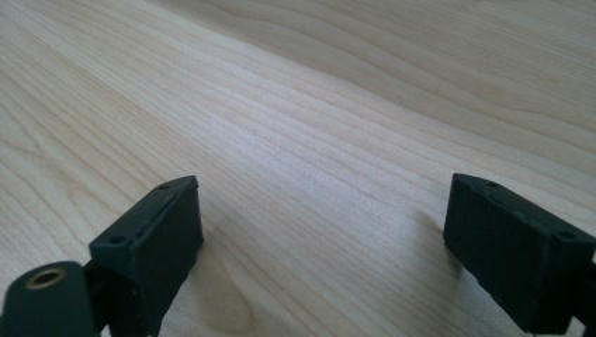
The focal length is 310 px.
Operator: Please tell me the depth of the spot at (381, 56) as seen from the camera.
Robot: 143 mm
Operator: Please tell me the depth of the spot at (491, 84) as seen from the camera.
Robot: 134 mm
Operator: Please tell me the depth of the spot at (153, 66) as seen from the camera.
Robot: 139 mm
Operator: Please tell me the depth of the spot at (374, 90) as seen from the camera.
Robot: 132 mm
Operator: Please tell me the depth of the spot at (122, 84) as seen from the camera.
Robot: 134 mm
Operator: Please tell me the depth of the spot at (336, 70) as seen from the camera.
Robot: 138 mm
